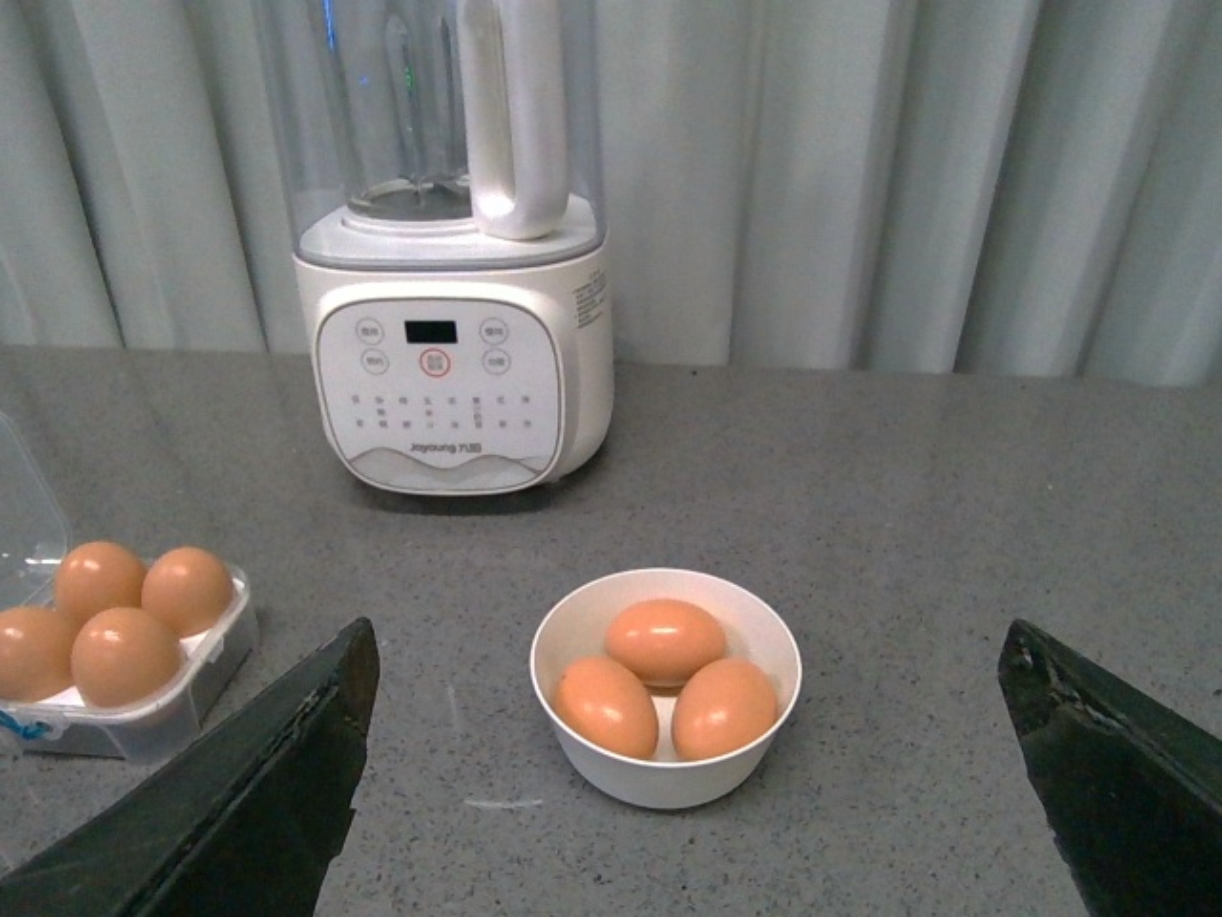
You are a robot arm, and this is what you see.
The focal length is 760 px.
Operator: Suppose you set the white bowl seen at (x=663, y=782) and the egg seen at (x=600, y=698) one over the other. Which one could fully conceal the other beneath it, the white bowl seen at (x=663, y=782) or the egg seen at (x=600, y=698)?
Robot: the white bowl
Operator: Held up at the same distance, which would hide a larger area of the wall behind it, the egg seen at (x=600, y=698) or the white bowl seen at (x=663, y=782)?
Robot: the white bowl
